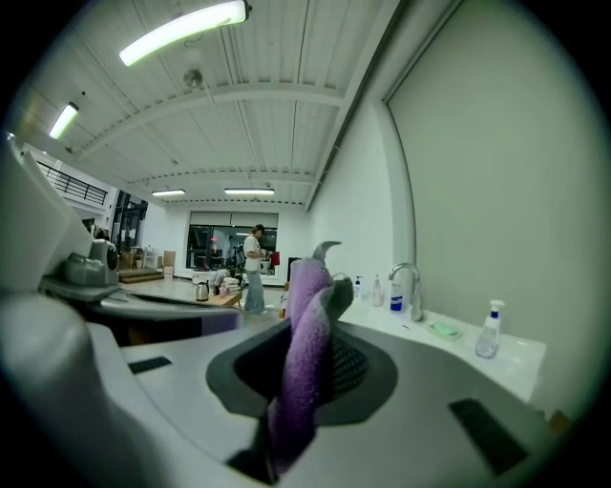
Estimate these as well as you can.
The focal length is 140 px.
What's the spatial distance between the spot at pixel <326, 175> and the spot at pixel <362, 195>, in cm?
Approximately 169.3 cm

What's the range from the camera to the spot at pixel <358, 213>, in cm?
Approximately 130.3 cm

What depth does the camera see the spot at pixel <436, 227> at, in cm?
Approximately 64.8 cm

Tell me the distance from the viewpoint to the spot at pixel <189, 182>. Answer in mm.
Approximately 2736 mm

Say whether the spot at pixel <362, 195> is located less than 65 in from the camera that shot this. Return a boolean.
True

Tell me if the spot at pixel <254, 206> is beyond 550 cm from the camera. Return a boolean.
False

